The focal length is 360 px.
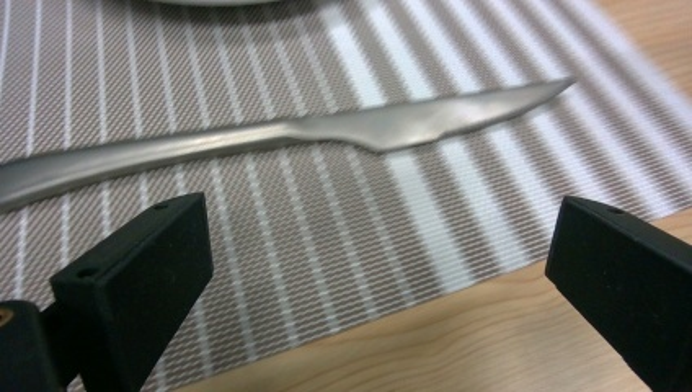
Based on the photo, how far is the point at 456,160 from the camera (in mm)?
140

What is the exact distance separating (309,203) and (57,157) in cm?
8.9

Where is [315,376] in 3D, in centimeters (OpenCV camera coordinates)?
(-0.9, 5.2, 10.3)

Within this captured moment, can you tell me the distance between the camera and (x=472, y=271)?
120mm

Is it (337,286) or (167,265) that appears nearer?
(167,265)

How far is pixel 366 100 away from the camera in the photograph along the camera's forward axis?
152 millimetres

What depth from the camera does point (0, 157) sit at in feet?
0.421

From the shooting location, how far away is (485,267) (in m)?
0.121

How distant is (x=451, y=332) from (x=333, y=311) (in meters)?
0.037

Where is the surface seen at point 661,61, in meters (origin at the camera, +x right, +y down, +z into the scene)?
(0.157, -0.067, 0.175)

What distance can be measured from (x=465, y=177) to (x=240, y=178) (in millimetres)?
86

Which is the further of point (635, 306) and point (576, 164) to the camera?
point (576, 164)

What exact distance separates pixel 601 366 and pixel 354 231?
8.7cm

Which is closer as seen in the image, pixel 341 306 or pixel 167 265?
pixel 167 265

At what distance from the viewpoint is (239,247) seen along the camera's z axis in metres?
0.119

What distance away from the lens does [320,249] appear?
0.395 feet

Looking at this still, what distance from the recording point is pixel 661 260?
0.199ft

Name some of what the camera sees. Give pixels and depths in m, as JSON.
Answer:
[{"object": "placemat", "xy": [270, 237], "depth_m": 0.121}, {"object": "knife", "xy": [327, 136], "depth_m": 0.137}]
